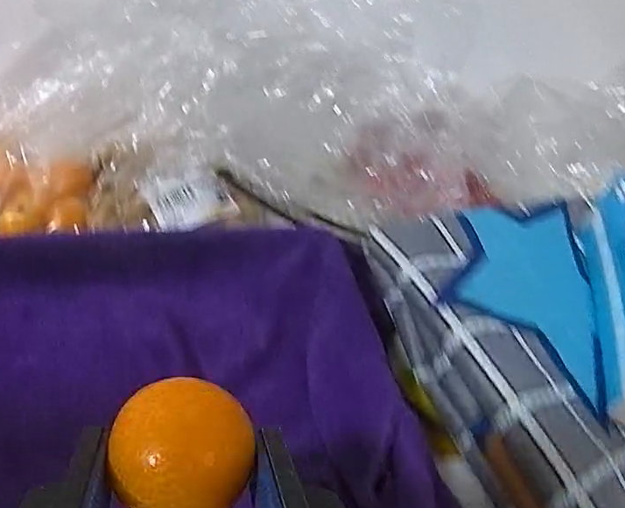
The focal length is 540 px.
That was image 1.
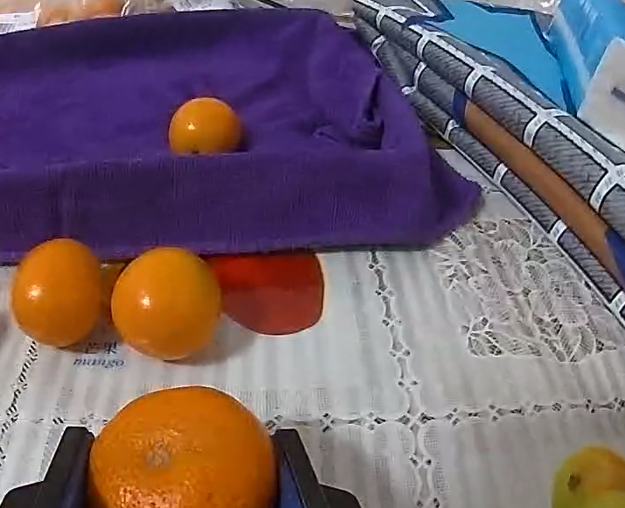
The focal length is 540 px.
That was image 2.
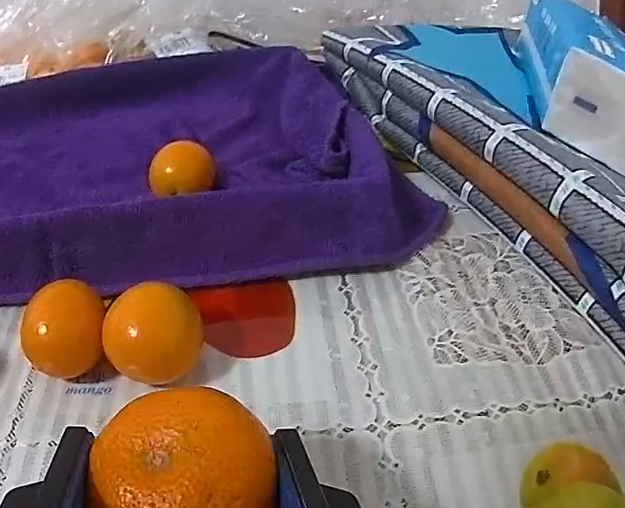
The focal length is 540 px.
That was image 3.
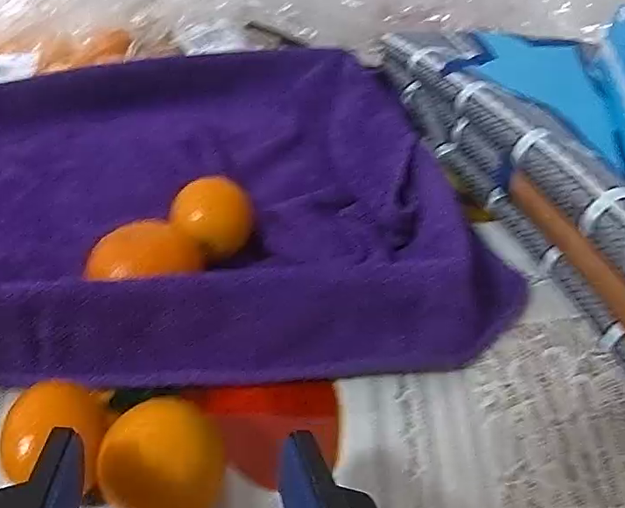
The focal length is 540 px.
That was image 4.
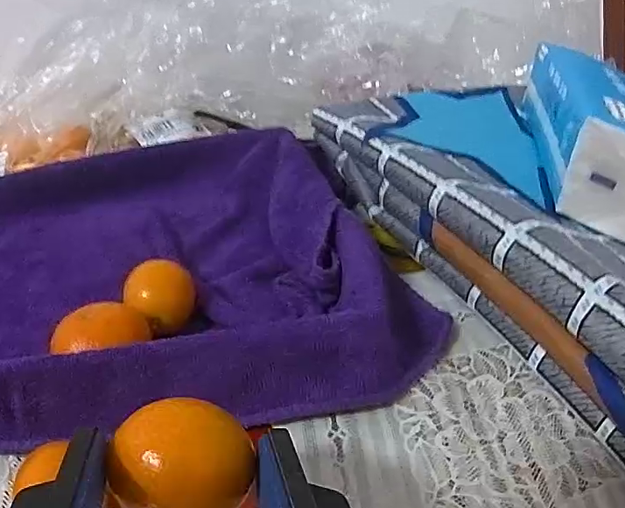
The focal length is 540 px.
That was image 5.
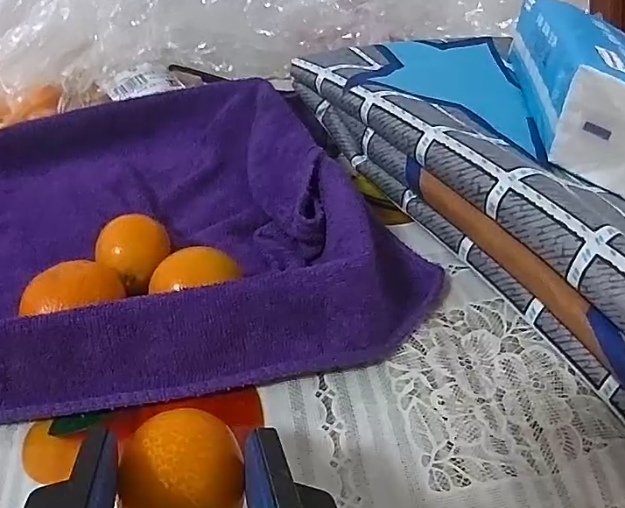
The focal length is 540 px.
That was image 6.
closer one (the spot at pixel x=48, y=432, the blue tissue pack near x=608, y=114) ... the spot at pixel x=48, y=432
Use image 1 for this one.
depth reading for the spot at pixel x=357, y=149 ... 15 inches
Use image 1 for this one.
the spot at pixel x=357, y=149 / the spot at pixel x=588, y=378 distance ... 8 inches
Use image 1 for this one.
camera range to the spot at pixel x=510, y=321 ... 10 inches
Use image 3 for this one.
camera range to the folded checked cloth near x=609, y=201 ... 8 inches
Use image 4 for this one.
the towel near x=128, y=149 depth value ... 11 inches
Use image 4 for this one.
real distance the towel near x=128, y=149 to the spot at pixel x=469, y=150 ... 7 inches
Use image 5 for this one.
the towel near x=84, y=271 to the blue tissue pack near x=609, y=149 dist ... 11 inches
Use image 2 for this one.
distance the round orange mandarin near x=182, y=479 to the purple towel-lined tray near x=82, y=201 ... 5 inches
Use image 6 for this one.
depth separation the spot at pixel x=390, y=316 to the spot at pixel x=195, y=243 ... 2 inches
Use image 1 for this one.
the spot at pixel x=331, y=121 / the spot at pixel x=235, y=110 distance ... 3 inches
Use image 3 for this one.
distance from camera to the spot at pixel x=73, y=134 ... 13 inches
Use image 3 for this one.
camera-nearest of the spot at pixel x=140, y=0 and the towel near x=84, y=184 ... the towel near x=84, y=184
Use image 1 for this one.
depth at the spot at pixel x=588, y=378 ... 10 inches
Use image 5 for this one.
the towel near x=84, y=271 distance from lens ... 11 inches
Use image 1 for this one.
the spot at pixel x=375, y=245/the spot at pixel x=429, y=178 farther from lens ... the spot at pixel x=429, y=178
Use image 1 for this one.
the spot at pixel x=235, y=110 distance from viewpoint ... 14 inches
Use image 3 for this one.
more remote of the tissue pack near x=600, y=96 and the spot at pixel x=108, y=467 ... the tissue pack near x=600, y=96
